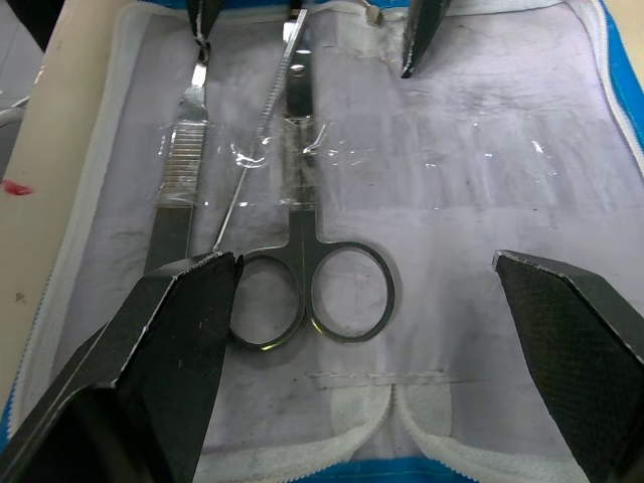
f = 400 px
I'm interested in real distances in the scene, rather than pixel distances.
[request] Please give distance of pixel column 487, row 186 from pixel column 52, row 218. A rough figure will do.
[reply] 5 in
[request] Guess how far pixel column 290, row 159 is from the lens. A rough figure will do.
[reply] 5 in
[request] Between pixel column 290, row 159 and pixel column 199, row 198, what's the distance? A rough figure will do.
[reply] 1 in
[request] Distance from camera: which is greater, pixel column 106, row 311 or pixel column 383, row 160?
[reply] pixel column 383, row 160
[request] Taking depth into account, what's the distance between pixel column 506, row 151 and pixel column 106, row 311? A rough figure will do.
[reply] 5 in
[request] What distance separates pixel column 52, row 218 from the camera? A rough figure will do.
[reply] 5 in
[request] How far off is pixel column 506, row 151 from whoever took this picture? A rough figure will do.
[reply] 5 in
